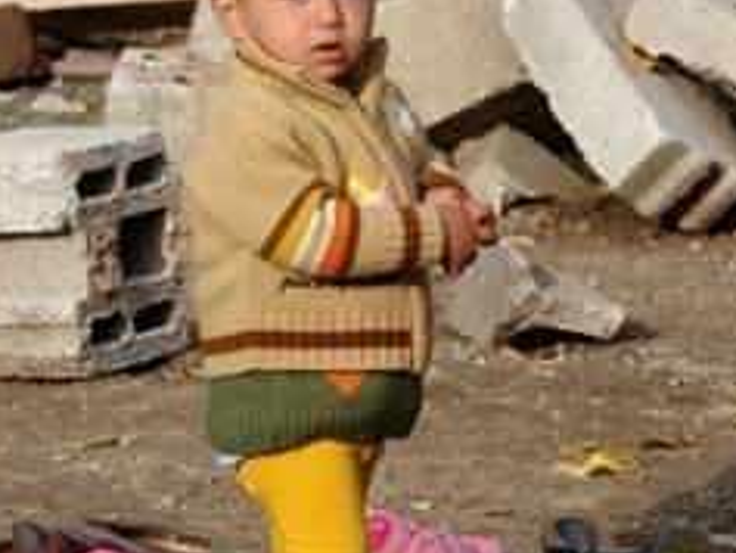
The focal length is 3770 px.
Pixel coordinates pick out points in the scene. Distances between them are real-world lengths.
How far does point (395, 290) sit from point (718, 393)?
130 inches

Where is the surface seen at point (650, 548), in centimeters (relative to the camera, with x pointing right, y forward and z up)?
(59, 779, -56)

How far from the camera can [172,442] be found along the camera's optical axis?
28.7 feet

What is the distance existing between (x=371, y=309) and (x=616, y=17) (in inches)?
207

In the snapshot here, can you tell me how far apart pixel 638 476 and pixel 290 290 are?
100 inches

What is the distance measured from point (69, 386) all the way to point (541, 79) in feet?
6.83

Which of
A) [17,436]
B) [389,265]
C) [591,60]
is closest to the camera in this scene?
[389,265]

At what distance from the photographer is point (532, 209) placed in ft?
37.0

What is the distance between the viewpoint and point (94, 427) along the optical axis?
29.3ft

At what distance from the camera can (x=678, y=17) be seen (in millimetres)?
10864

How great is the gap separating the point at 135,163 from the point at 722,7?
2.06 metres

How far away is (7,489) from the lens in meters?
8.33

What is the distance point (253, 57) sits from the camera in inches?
237

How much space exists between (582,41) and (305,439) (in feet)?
15.9

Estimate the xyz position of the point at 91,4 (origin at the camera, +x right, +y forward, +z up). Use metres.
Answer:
(-0.99, 13.52, 0.97)

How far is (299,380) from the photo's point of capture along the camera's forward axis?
237 inches

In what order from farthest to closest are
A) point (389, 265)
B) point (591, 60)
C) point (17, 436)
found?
1. point (591, 60)
2. point (17, 436)
3. point (389, 265)

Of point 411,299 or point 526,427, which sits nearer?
point 411,299

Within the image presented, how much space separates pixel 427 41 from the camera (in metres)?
11.1

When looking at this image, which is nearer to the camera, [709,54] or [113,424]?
[113,424]

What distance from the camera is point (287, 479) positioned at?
238 inches

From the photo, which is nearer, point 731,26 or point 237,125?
point 237,125

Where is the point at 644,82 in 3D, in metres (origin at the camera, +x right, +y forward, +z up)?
(0.79, 10.78, 0.56)
